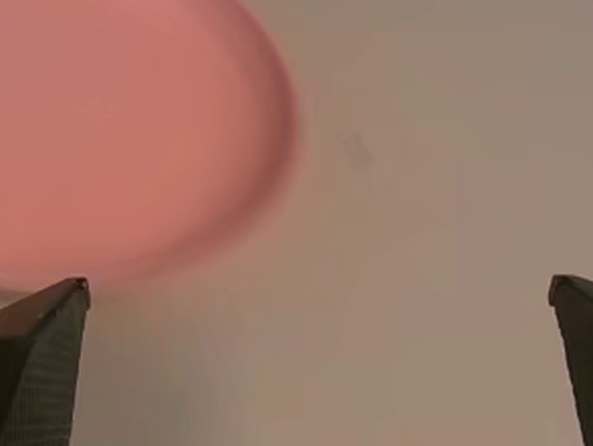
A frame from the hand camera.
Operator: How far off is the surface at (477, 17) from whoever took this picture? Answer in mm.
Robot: 424
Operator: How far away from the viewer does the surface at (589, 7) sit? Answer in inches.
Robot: 18.8
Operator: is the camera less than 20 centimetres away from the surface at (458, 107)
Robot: no
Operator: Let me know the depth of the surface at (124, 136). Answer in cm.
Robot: 27.9
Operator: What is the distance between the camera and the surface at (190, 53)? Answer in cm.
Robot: 31.5
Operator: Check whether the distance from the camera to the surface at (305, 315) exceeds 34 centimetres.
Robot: no
